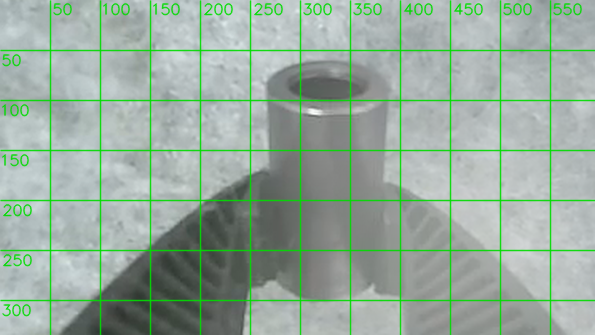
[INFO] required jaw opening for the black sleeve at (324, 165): 18 mm
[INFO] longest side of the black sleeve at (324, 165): 41 mm
